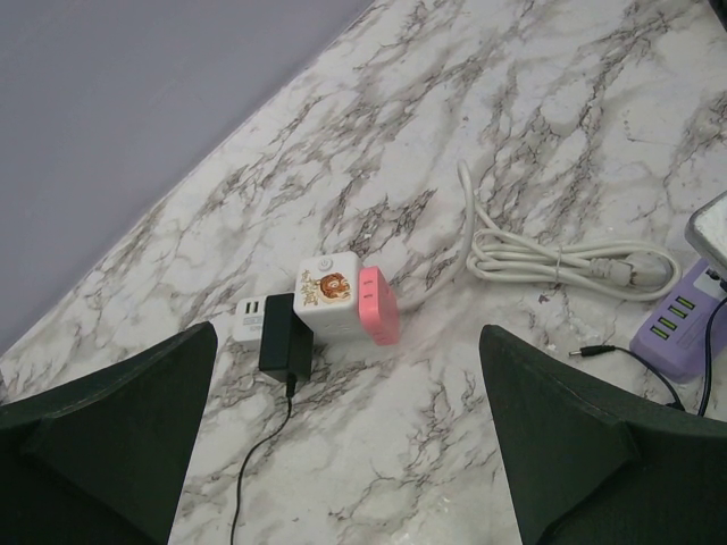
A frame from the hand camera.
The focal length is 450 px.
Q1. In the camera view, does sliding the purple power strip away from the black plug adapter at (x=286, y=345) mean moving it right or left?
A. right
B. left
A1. A.

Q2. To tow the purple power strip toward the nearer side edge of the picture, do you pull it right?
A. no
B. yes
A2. B.

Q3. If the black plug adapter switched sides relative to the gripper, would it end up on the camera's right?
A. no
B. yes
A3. B.

